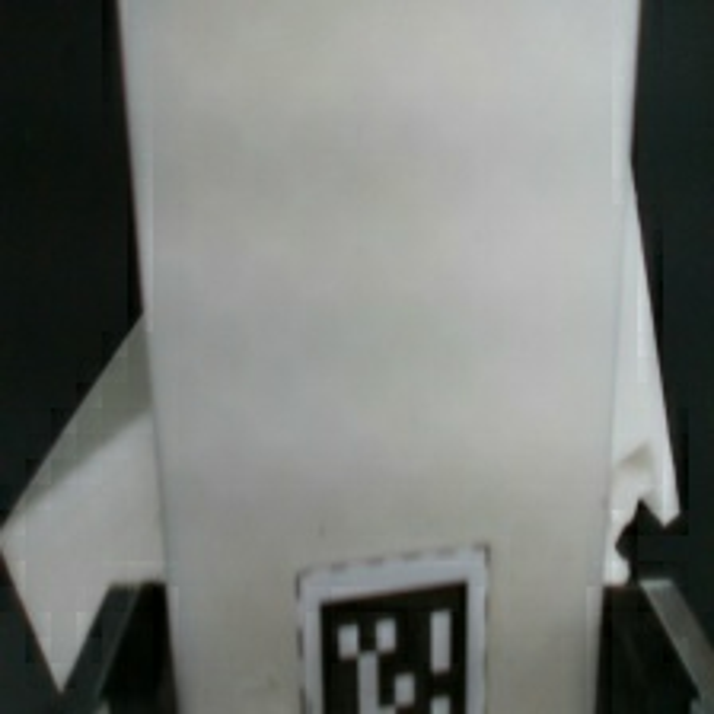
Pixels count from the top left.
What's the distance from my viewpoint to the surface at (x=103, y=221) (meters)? I'd say 0.208 meters.
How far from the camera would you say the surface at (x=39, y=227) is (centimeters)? About 20.7 centimeters from the camera.
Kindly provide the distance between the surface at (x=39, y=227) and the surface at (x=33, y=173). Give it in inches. Best guess: 0.5 inches.
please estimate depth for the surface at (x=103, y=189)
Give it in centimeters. Close to 20.7 centimeters.
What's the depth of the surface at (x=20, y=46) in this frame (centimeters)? I'd estimate 19.8 centimeters.
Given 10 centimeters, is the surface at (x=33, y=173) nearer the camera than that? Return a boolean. False
